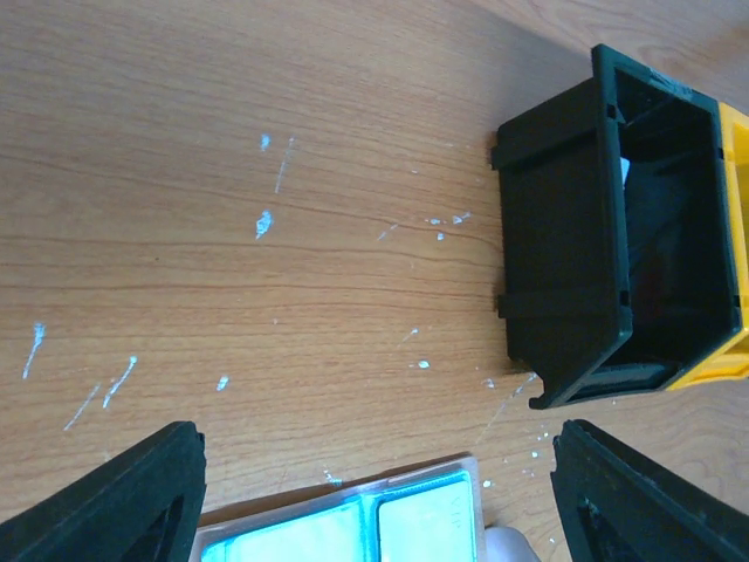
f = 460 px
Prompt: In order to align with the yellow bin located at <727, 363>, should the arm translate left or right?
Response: right

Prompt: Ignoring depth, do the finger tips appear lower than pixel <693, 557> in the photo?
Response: no

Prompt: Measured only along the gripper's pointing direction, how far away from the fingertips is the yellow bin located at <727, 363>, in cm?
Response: 19.6 cm

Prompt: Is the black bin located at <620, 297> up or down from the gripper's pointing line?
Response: down

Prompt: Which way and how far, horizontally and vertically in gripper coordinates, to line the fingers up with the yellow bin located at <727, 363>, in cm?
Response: 24.6 cm to the right, 11.3 cm down

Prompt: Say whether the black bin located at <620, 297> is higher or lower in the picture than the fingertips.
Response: higher

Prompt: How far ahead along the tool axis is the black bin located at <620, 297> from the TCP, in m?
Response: 0.113 m

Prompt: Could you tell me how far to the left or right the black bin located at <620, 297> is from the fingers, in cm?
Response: 11.0 cm to the right

